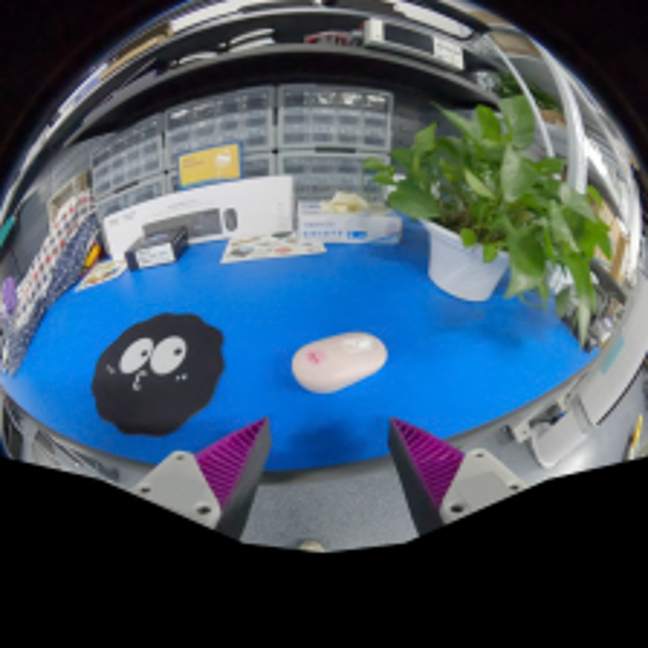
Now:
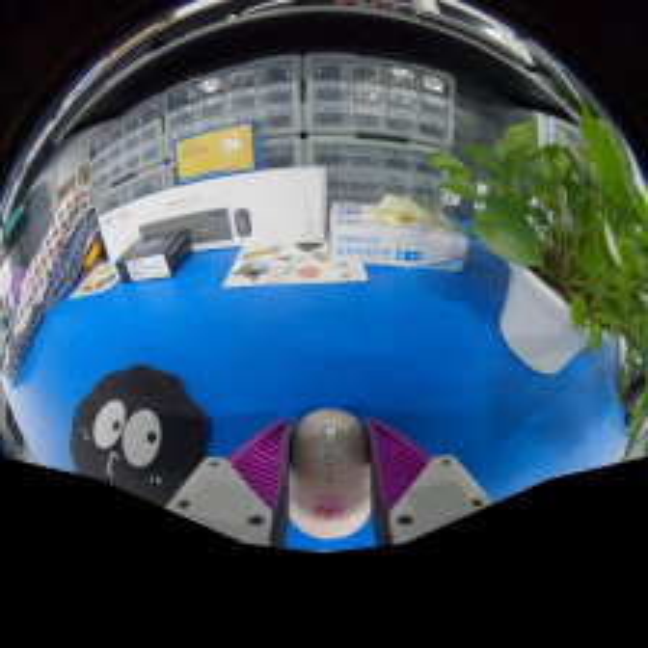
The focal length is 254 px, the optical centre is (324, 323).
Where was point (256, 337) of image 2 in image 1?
[251, 287]
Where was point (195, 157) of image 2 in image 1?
[194, 168]
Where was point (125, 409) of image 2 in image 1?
[152, 340]
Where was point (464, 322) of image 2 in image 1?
[398, 272]
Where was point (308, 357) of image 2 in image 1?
[288, 294]
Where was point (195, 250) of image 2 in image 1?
[191, 243]
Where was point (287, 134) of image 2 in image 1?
[263, 151]
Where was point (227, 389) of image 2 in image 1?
[234, 315]
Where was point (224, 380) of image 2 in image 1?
[232, 311]
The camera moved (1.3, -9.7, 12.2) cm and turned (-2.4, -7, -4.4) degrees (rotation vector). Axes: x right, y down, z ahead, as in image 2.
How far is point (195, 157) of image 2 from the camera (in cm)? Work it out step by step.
Match in image 1: (194, 168)
Lens distortion: too large to triangulate
Estimated depth ≈ 32.0 cm
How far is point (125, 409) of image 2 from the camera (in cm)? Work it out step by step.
Match in image 1: (152, 340)
Lens distortion: too large to triangulate
Estimated depth ≈ 19.4 cm
